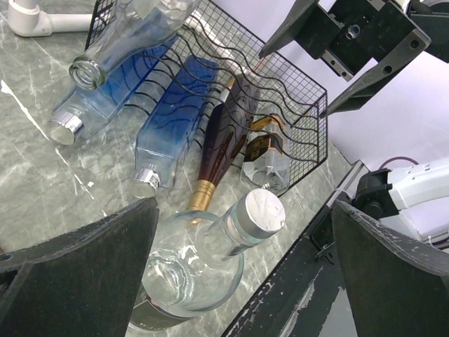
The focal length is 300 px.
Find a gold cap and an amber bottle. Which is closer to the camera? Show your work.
Gold cap: pixel (203, 191), depth ~ 42.3 cm
Amber bottle: pixel (229, 124), depth ~ 50.6 cm
Comparison: 42.3 < 50.6
Answer: gold cap
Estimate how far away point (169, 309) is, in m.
0.249
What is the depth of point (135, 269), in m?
0.124
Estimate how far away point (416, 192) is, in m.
0.502
